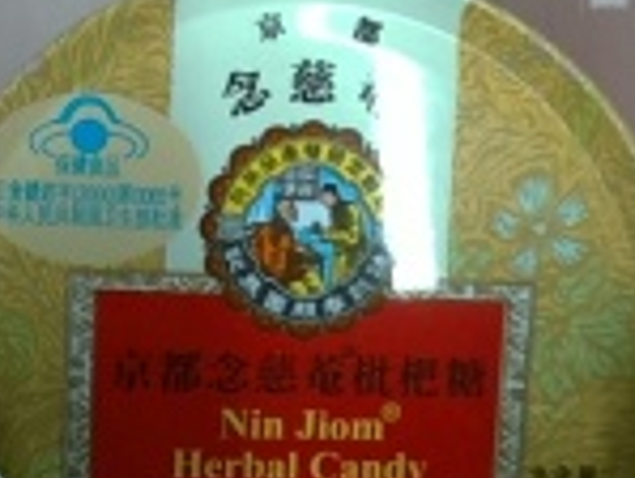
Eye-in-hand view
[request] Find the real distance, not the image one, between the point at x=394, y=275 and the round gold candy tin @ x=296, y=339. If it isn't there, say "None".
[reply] Approx. 0.010 m
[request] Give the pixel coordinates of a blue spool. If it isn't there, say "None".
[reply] None
